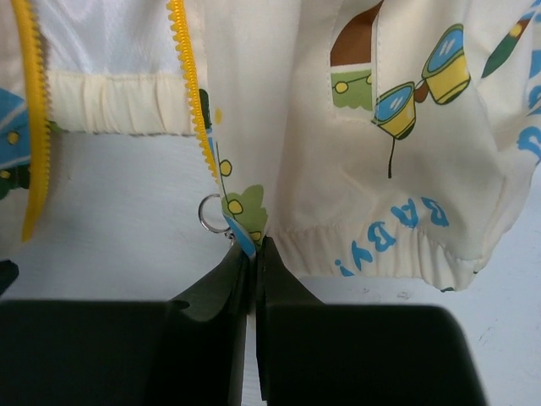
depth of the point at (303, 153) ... 15.2 cm
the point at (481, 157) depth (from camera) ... 12.4 cm
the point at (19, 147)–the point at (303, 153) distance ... 13.3 cm
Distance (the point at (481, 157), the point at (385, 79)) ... 5.0 cm
